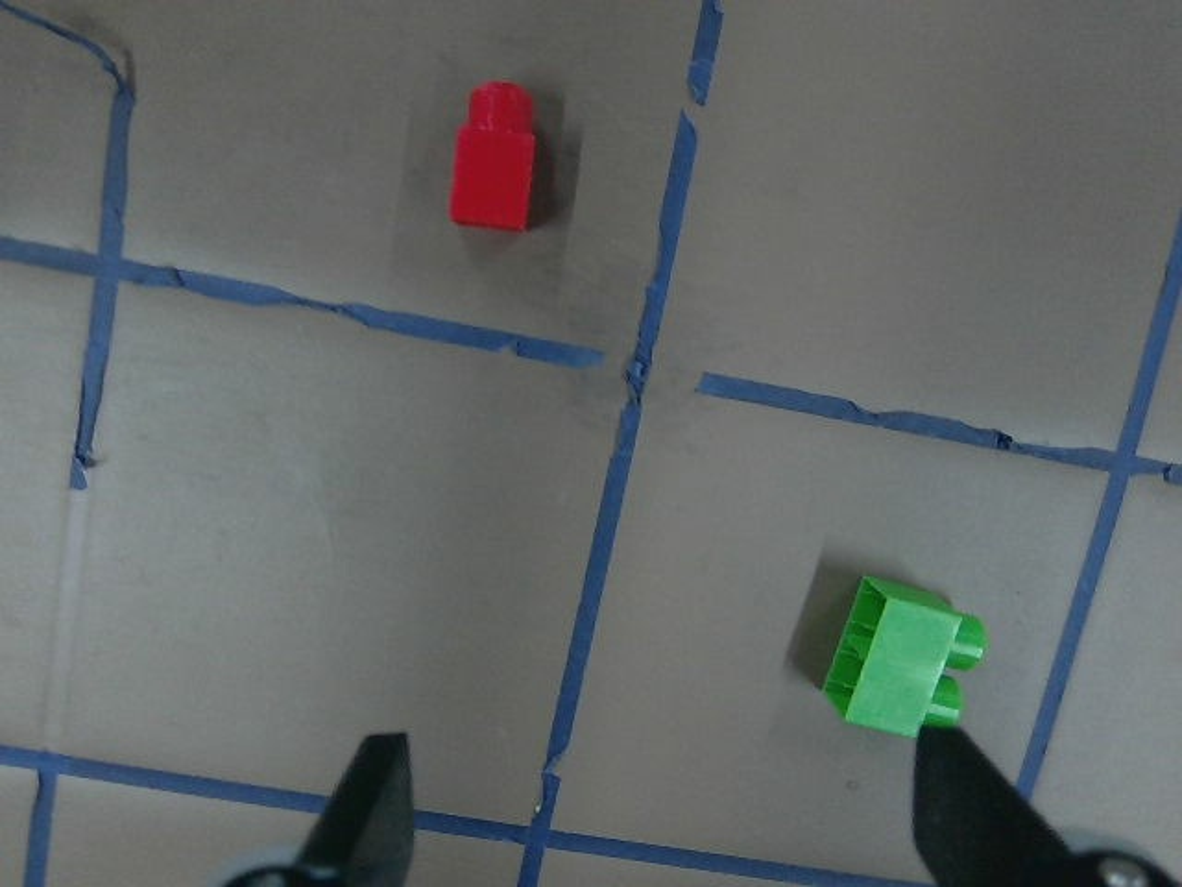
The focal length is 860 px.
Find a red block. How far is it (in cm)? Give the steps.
Location: (494, 146)
Edges: (487, 225), (502, 82)
Apparent span = √((502 - 487)² + (225 - 82)²) = 144 px
Actual span ≈ 5.9 cm
Distance from the camera = focal length · actual span / apparent span = 860 · 5.9 / 144 = 35.2 cm
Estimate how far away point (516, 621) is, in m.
0.412
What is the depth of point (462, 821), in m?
0.428
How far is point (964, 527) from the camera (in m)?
0.414
